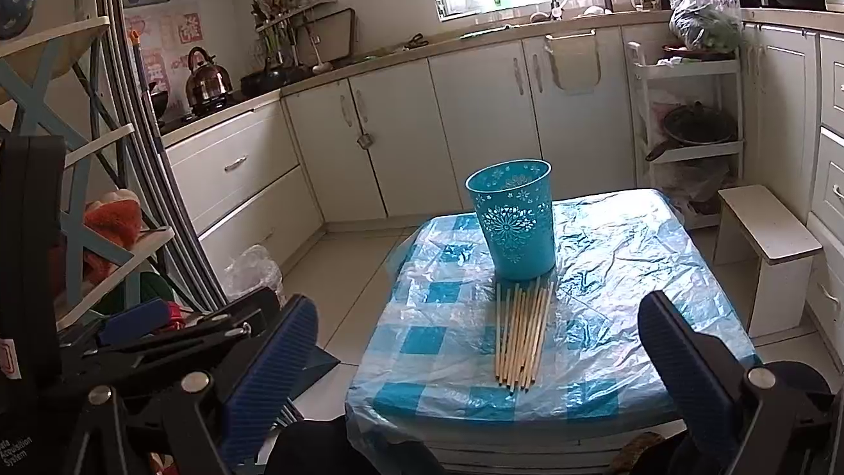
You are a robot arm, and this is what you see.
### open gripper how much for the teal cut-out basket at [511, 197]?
109 millimeters

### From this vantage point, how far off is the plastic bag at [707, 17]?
988 millimeters

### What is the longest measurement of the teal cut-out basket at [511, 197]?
198 millimeters

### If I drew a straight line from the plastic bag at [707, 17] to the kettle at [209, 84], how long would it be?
2006 millimeters

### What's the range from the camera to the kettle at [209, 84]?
1461 millimeters

